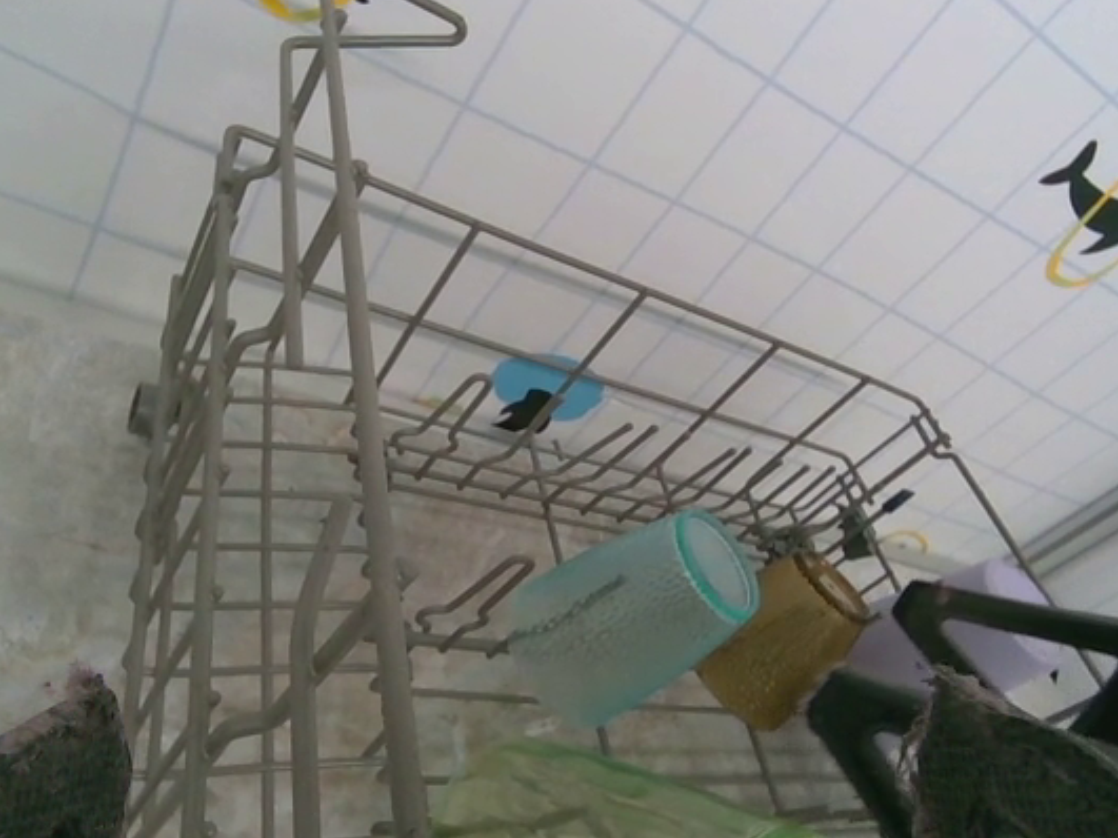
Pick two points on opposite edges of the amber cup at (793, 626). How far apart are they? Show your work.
Real size ≈ 9.4 cm
Edges: (733, 713), (835, 568)
Size in pixels = √((835 − 733)² + (713 − 568)²) = 177 px
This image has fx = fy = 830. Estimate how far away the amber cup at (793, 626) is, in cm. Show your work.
Depth = focal length × real size ÷ size in pixels = 830 × 9.4 ÷ 177 = 44.1 cm
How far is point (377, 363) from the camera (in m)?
0.553
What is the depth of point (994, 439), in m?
0.737
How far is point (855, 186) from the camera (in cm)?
51.2
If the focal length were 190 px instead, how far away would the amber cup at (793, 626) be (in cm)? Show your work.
Depth = focal length × real size ÷ size in pixels = 190 × 9.4 ÷ 177 = 10.1 cm
